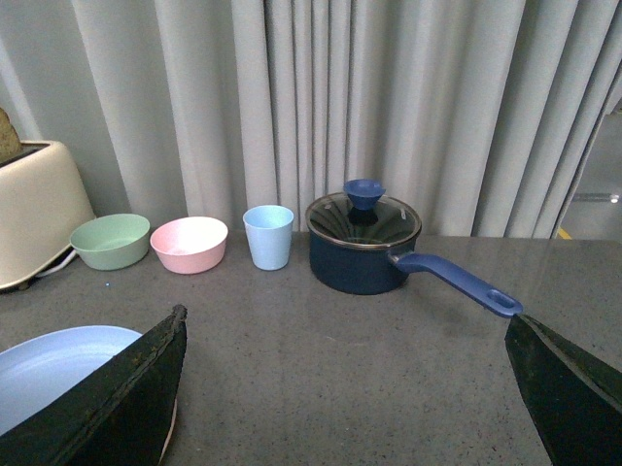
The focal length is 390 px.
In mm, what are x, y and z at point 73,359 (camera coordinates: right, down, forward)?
(-261, 134, 420)

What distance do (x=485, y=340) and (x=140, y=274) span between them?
19.62 inches

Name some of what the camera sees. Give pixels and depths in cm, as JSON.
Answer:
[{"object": "blue plate", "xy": [52, 368], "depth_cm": 41.2}]

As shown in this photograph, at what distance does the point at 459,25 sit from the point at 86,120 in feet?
1.985

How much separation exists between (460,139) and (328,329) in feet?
1.243

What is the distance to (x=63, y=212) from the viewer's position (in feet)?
2.013

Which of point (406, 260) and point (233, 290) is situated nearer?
point (406, 260)

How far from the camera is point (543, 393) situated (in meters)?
0.085

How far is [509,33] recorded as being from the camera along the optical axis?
514 millimetres

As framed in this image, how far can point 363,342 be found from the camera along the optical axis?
1.551 ft

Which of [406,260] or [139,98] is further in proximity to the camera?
[139,98]

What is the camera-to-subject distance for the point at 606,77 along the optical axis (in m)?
0.540

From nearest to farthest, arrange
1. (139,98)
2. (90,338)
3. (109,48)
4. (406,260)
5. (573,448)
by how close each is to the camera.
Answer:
(573,448) < (90,338) < (406,260) < (109,48) < (139,98)

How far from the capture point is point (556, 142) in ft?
1.968

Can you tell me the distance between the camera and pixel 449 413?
387 mm

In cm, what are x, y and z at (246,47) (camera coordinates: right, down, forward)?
(-9.1, -26.6, 53.7)

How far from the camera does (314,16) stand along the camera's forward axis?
52.5 centimetres

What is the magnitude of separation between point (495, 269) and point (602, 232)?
27.5cm
